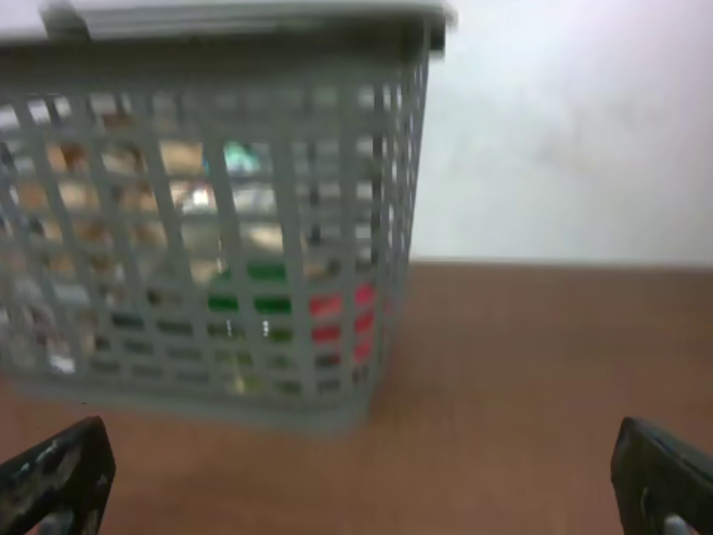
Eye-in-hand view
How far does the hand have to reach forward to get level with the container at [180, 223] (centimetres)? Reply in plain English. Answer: The container at [180, 223] lies ahead of the gripper tips, along the gripper axis, by 18.6 cm.
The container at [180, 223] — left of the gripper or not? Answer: Yes
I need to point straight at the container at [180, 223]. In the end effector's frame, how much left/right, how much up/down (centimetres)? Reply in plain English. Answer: The alignment correction needed for the container at [180, 223] in the gripper's frame is 10.7 cm left and 2.0 cm down.
